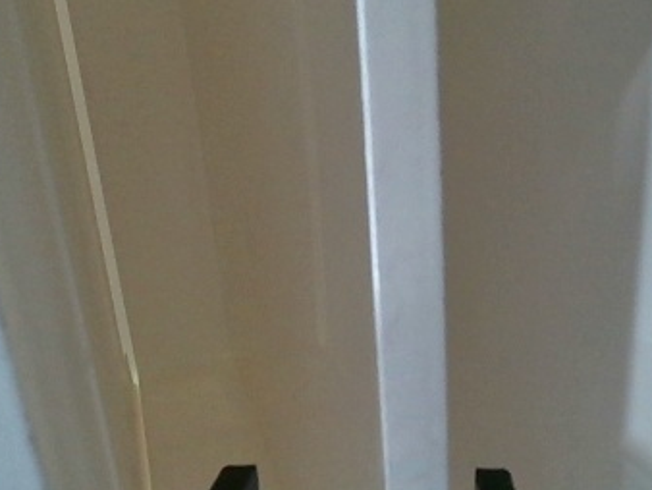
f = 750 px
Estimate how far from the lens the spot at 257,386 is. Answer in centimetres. That's 38.3 cm.
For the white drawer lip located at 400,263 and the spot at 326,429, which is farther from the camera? The spot at 326,429 is more distant.
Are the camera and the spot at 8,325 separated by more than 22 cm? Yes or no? no
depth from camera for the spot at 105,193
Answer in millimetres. Around 431 mm.
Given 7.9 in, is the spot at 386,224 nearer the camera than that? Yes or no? yes
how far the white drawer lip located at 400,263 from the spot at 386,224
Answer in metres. Somewhere around 0.007 m.
